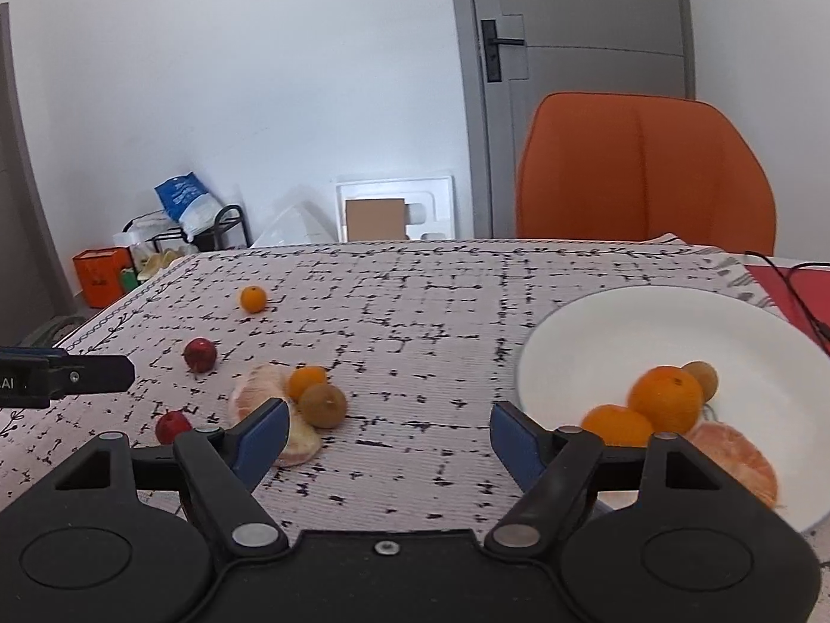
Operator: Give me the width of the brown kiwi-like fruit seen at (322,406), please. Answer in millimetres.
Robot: It measures about 27 millimetres.
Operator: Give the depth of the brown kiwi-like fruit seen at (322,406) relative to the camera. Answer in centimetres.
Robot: Its depth is about 24.4 centimetres.
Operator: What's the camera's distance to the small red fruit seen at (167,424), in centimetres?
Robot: Somewhere near 23.9 centimetres.
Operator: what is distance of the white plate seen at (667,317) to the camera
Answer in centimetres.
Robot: 25.6 centimetres or so.
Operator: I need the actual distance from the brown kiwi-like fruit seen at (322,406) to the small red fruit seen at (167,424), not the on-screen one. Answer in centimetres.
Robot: The distance is about 9.9 centimetres.
